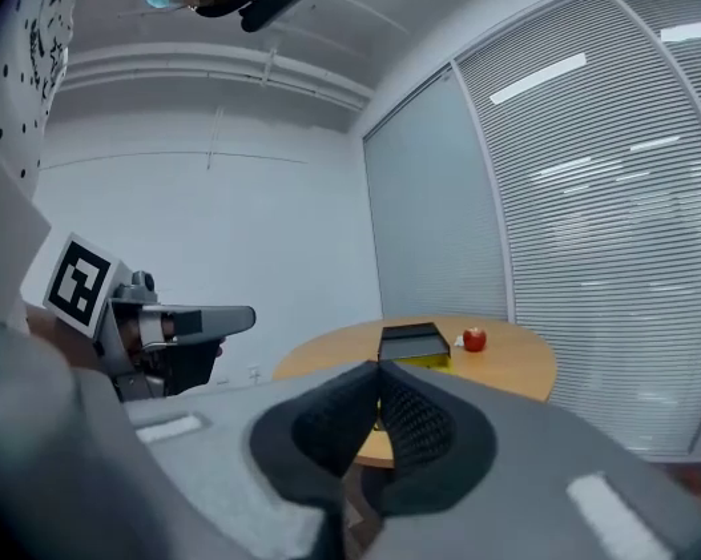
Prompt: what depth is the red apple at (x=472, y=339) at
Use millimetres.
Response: 592

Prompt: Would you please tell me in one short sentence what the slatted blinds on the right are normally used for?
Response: They are normally used to control light and provide privacy.

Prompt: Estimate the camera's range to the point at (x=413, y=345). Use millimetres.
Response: 629

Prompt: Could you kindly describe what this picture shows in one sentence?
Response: The picture shows a wide-angle view past dark gripper fingers towards a round wooden table with a dark box-like object and a red fruit on it, in a room with white walls and slatted blinds, with another gripper-like device on the left.

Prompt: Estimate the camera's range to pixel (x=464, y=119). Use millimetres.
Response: 888

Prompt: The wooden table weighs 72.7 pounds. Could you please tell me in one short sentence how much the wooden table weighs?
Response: The wooden table weighs 72.7 pounds.

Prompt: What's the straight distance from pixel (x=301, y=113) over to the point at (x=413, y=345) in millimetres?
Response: 2486

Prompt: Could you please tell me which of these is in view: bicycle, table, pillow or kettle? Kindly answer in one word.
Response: Table

